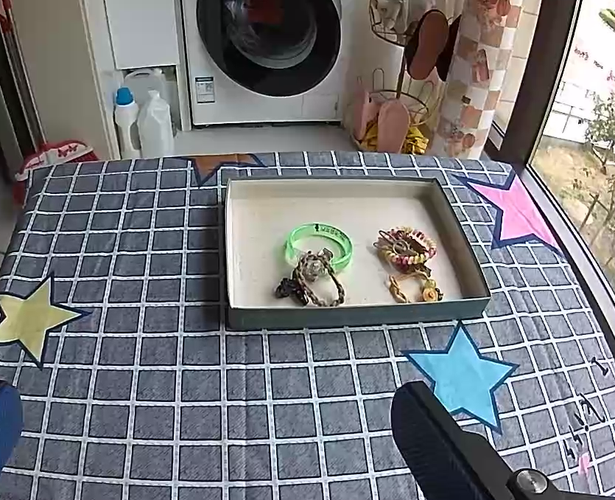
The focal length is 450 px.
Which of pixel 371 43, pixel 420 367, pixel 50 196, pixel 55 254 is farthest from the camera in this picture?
pixel 371 43

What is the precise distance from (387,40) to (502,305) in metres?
1.150

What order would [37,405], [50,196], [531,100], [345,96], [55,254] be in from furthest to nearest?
[345,96], [531,100], [50,196], [55,254], [37,405]

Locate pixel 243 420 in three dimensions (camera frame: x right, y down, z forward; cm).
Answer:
(-5.4, 15.5, 38.9)

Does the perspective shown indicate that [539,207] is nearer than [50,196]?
No

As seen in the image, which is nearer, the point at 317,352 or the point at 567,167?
the point at 317,352

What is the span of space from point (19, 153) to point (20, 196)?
153 millimetres

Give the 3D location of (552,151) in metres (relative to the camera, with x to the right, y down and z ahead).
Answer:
(0.853, -0.324, 1.372)

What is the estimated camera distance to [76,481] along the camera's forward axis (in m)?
0.322

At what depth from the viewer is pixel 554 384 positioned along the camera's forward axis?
1.462 feet

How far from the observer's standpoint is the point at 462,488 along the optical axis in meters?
0.078

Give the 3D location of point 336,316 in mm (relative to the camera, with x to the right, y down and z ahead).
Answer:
(31, 67, 460)

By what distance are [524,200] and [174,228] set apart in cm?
53.4

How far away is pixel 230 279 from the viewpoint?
0.463 meters

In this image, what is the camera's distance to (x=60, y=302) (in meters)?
0.450

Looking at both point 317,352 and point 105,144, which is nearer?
point 317,352

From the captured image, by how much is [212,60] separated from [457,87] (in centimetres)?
82.8

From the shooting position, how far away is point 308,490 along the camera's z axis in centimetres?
35.1

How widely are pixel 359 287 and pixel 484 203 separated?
277 millimetres

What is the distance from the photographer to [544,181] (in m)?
1.391

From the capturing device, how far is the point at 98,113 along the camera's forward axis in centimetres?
124.0

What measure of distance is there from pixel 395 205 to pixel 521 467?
371 mm

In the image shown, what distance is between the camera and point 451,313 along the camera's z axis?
19.12 inches
